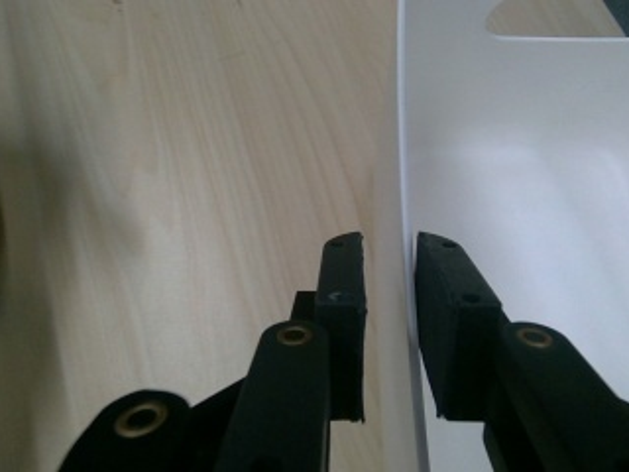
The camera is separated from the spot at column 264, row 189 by 26.9 cm.
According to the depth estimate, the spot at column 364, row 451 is 22.4 cm from the camera.
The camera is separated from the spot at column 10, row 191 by 27.3 cm.
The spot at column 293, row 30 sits 30.3 cm from the camera.
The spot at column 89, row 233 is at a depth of 26.4 cm.
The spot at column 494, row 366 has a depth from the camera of 6.9 cm.
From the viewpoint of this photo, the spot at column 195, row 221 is 26.4 cm away.
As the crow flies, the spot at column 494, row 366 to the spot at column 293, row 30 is 29.1 cm.
